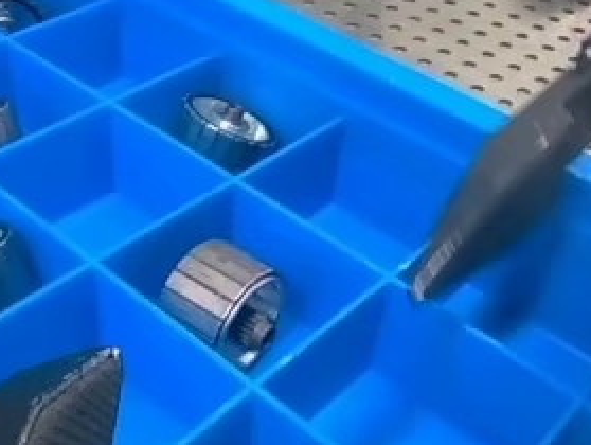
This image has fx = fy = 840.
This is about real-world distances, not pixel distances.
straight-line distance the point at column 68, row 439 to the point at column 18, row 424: 1 cm
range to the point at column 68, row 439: 8 cm
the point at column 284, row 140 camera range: 30 cm
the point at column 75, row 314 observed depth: 22 cm
